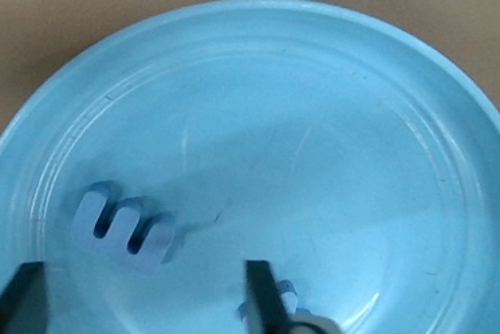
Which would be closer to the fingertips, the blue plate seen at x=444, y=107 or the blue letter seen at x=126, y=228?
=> blue letter
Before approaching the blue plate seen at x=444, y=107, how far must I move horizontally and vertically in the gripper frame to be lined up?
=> 0.100 m to the right and 0.054 m up
